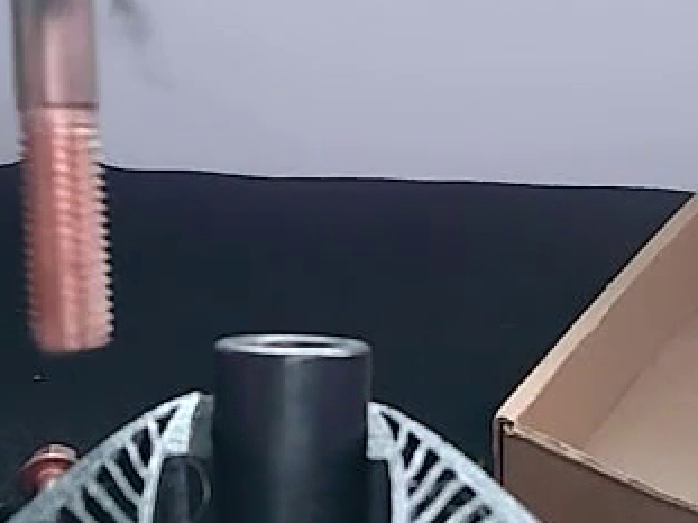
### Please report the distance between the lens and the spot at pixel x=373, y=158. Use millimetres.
492 mm.

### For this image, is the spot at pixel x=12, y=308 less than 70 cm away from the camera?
Yep.

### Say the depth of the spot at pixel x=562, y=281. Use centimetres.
40.2 cm.

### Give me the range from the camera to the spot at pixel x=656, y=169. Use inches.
18.0 in.

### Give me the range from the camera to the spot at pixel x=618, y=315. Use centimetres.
31.1 cm.

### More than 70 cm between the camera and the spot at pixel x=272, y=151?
Nope.

